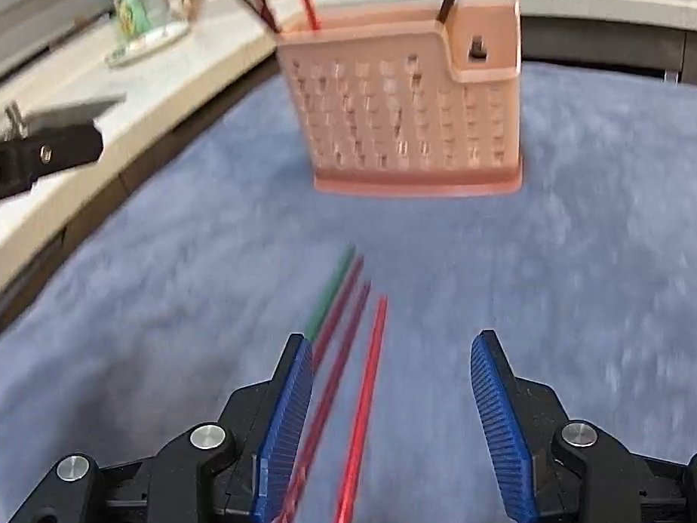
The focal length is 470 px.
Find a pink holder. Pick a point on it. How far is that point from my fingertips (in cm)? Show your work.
Where the fingertips would meet: at (395, 360), depth ≈ 12.9 cm
Pink holder: at (407, 104), depth ≈ 34.1 cm
Ahead = object depth - fingertip depth = 34.1 - 12.9 = 21.2 cm
Right of the fingertips ≈ 1.1 cm
Down from the fingertips ≈ -13.1 cm
Straight-line distance = √(ahead² + right² + down²) = √(21.2² + 1.1² + (-13.1)²) = 24.9 cm
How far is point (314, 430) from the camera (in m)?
0.25
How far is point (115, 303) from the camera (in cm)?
35.0
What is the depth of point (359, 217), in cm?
38.5
